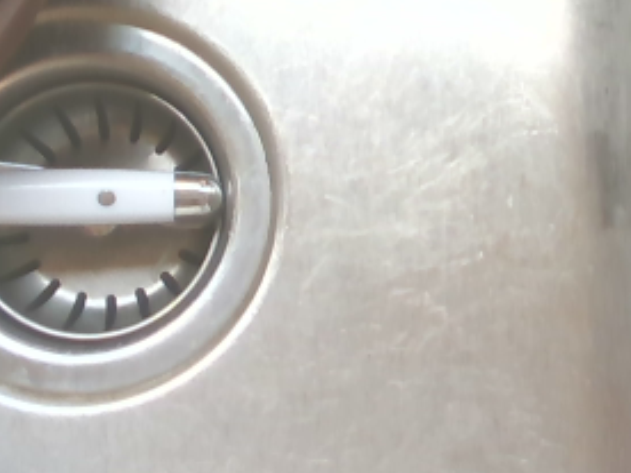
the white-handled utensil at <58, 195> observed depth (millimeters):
418
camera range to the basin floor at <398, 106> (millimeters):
420
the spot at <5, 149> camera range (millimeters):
438
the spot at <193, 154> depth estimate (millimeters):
431
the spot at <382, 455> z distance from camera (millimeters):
414
